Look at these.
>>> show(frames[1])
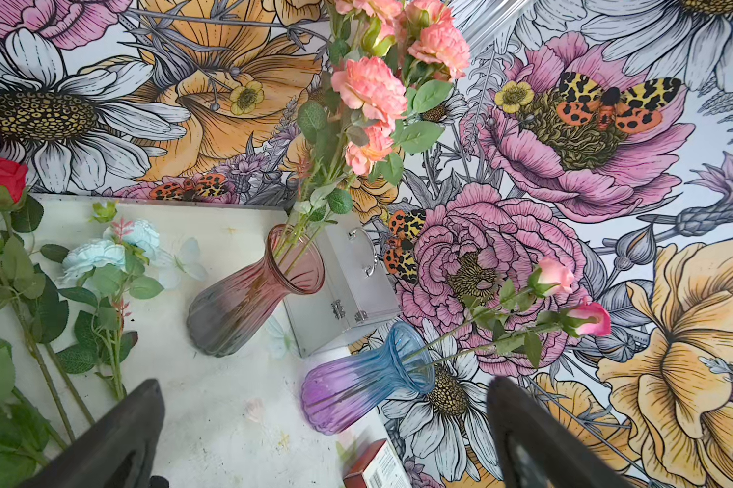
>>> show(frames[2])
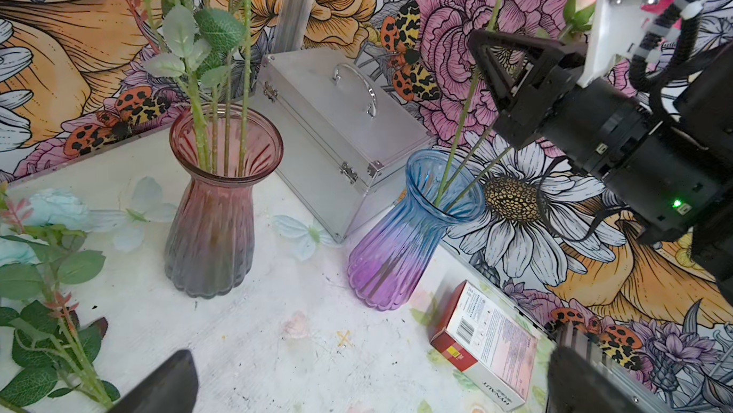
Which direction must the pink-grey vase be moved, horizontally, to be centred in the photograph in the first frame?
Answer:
Right.
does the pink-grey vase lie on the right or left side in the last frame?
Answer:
Left.
